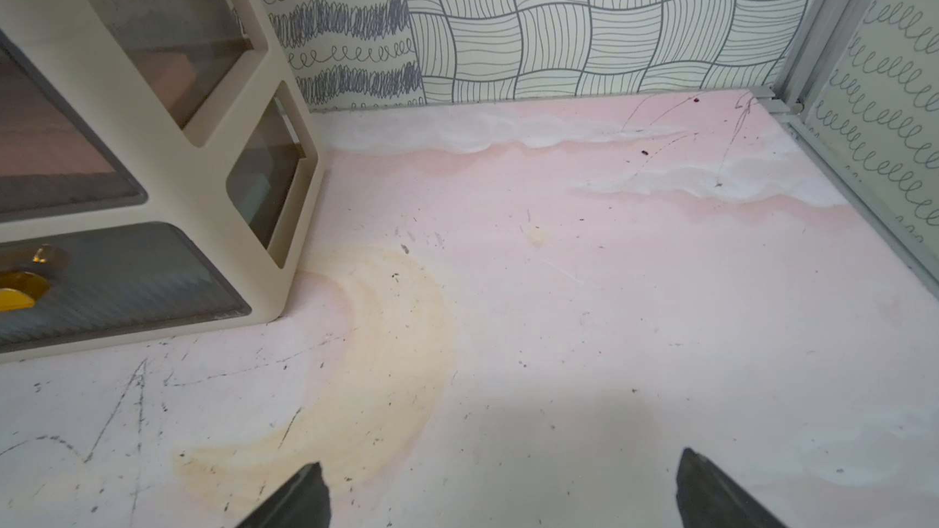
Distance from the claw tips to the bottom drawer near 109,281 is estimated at 209 mm.
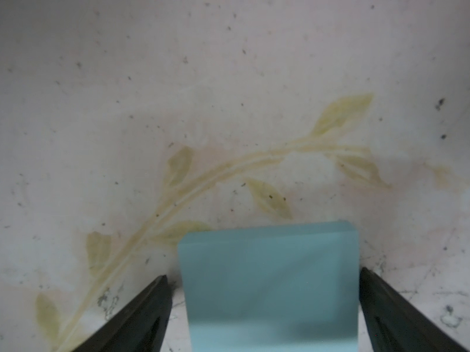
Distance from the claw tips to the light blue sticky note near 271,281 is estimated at 11 mm.
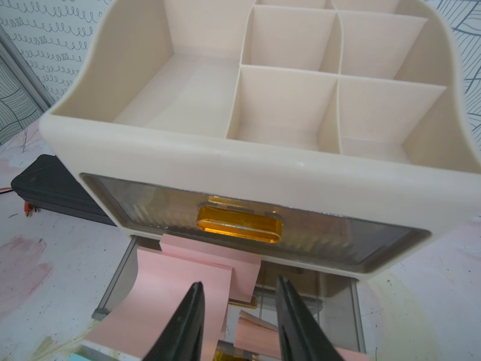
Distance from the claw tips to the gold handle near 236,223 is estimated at 32 mm.
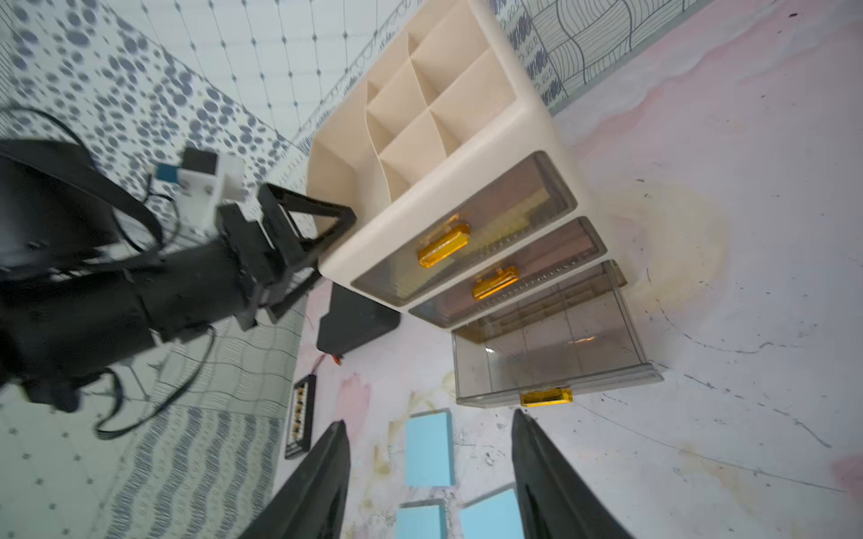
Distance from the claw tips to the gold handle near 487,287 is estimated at 202 mm.
